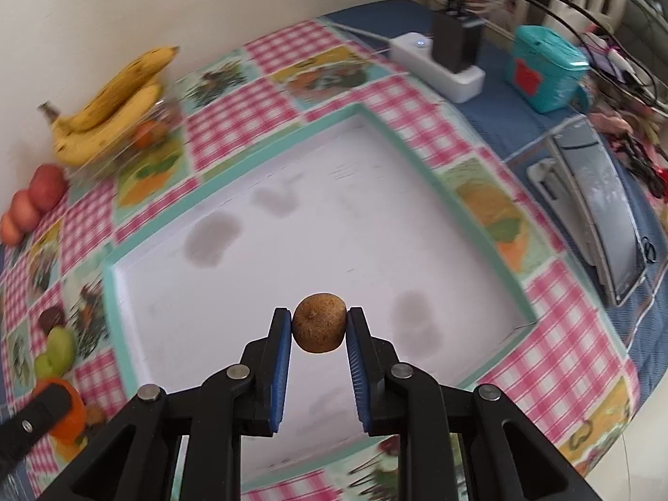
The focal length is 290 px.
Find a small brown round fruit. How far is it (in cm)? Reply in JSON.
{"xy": [320, 315], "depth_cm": 11.1}
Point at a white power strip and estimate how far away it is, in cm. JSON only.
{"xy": [410, 50], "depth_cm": 27.5}
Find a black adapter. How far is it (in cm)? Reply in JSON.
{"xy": [458, 29], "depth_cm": 19.8}
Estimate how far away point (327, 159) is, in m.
0.258
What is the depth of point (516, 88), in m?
0.258
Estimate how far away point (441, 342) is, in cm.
18.2
